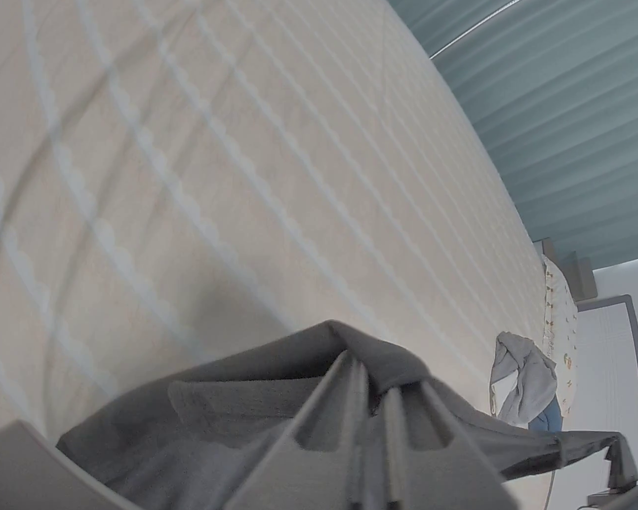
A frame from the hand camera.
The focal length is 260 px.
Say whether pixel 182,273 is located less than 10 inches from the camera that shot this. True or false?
True.
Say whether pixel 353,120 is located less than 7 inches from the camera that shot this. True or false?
False.
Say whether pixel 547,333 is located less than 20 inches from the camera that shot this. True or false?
False.
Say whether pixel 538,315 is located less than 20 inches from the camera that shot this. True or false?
False.
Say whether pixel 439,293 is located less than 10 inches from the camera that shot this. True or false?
False.
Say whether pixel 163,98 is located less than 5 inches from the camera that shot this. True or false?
False.
